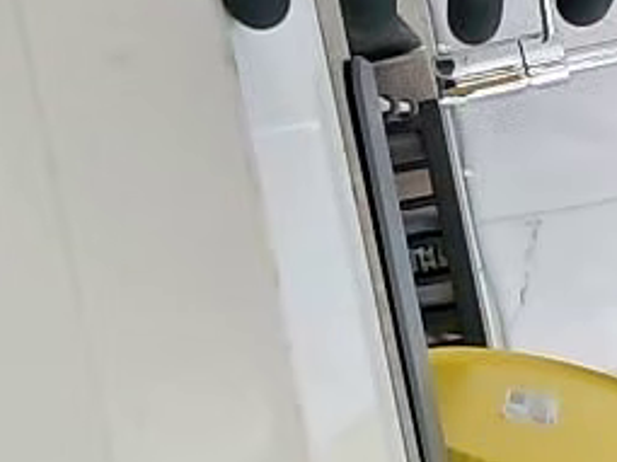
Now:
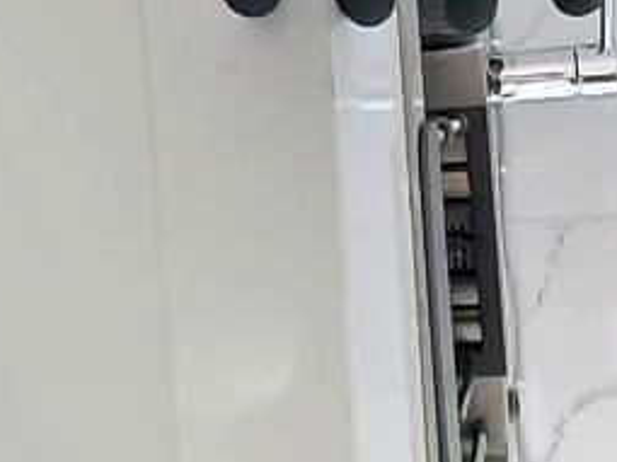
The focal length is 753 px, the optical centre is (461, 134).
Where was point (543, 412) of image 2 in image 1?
hidden
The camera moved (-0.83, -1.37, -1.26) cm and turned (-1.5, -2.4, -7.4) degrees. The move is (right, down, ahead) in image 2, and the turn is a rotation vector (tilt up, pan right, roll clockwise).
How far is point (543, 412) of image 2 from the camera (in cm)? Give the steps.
Match in image 1: hidden, so can't triangulate
Depth by eye ≈ 75.9 cm
